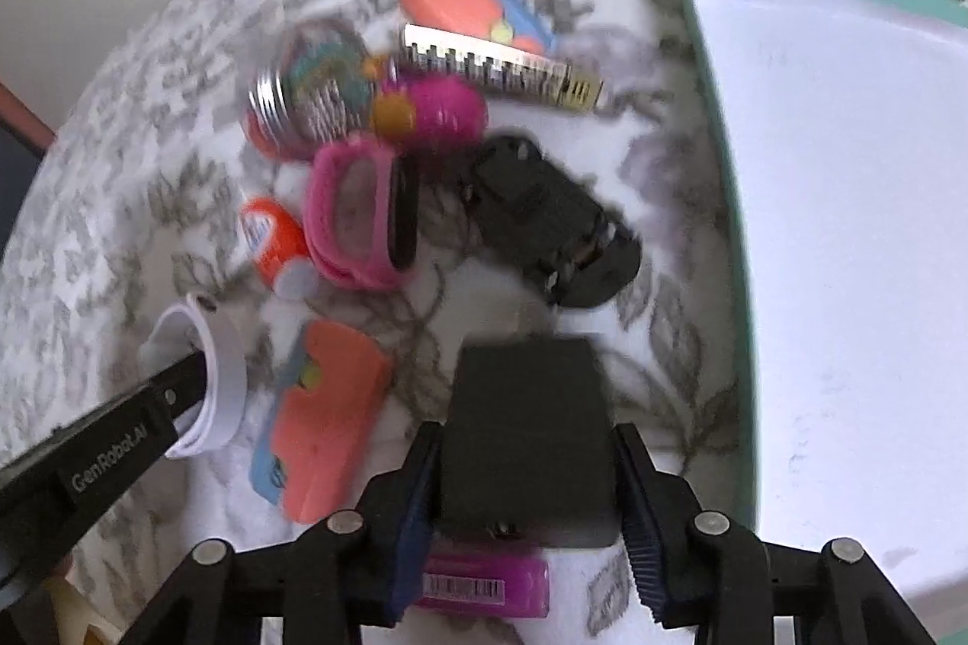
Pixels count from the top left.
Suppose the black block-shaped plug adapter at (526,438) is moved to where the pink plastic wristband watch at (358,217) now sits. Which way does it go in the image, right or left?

Left

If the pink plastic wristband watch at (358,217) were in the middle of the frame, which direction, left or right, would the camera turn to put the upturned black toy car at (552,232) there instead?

Right

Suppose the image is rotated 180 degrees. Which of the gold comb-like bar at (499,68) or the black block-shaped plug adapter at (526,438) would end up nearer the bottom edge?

The gold comb-like bar

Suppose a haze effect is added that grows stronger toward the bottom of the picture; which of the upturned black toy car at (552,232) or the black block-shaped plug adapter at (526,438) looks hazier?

The black block-shaped plug adapter

